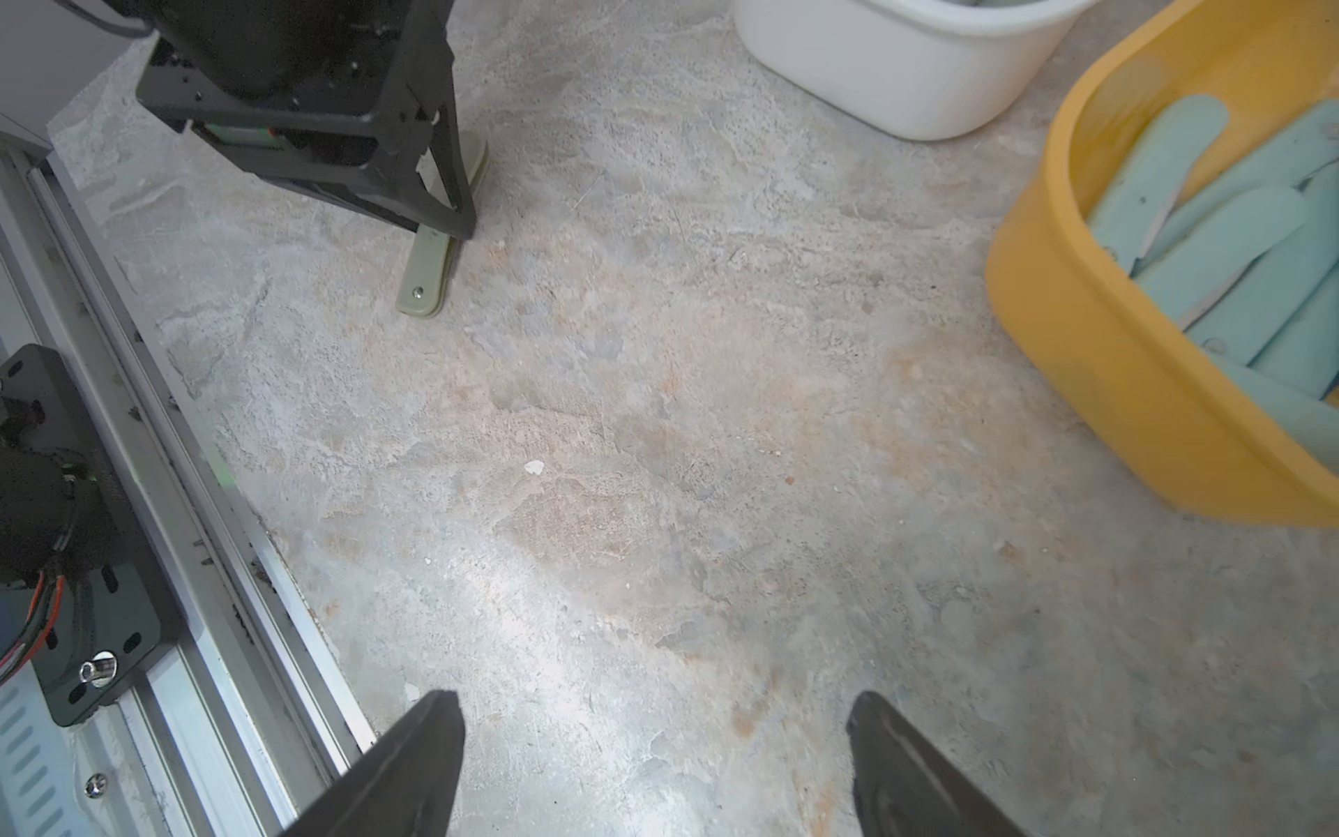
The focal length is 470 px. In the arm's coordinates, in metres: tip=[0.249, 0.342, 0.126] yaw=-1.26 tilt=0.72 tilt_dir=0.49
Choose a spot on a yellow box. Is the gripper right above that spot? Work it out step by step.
Yellow box: pixel (1151, 393)
Where the gripper would land: (694, 633)
Gap right in the picture ≈ 0.151 m
Gap up in the picture ≈ 0.078 m
Picture right, in the arm's axes = (cos(yaw), sin(yaw)) = (cos(-1.26), sin(-1.26)) = (0.306, -0.952)
Picture up, in the arm's axes = (-sin(yaw), cos(yaw)) = (0.952, 0.306)
Move = gap right × picture right + gap up × picture up = 0.151 × (0.306, -0.952) + 0.078 × (0.952, 0.306) = (0.120, -0.120) m
New position = tip + move = (0.249, 0.342) + (0.120, -0.120) = (0.369, 0.222) m
Distance to move = √(0.120² + (-0.120)²) = 0.170 m
Lined up (within 0.02 m)? 0.170 ≥ 0.02, so no
